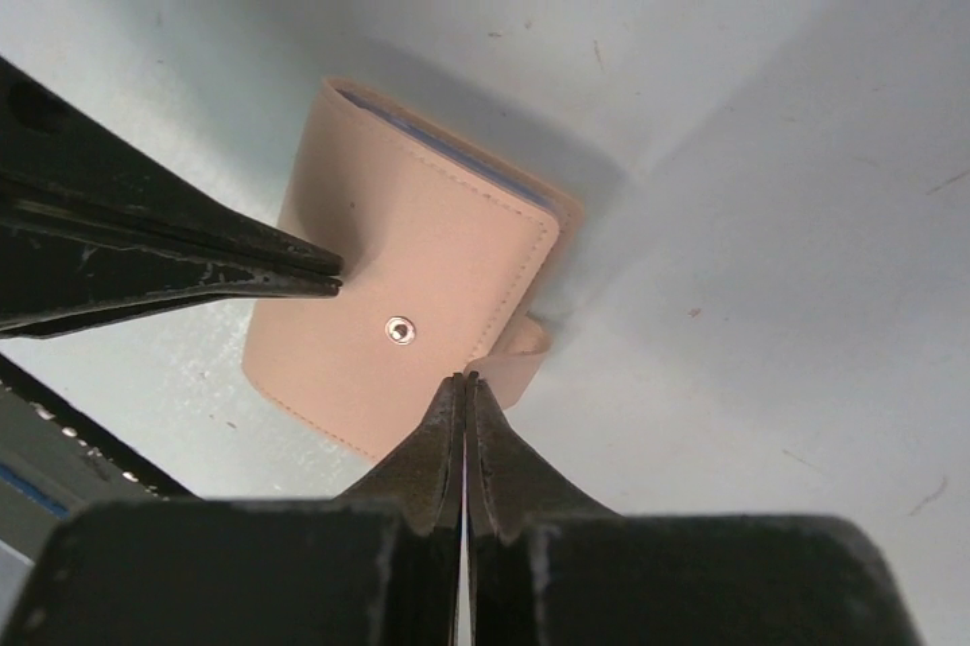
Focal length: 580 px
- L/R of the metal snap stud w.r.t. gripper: Left
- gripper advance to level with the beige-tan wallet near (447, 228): 3.1cm
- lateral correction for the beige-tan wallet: Left 0.4cm
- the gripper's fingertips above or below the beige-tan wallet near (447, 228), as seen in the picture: Below
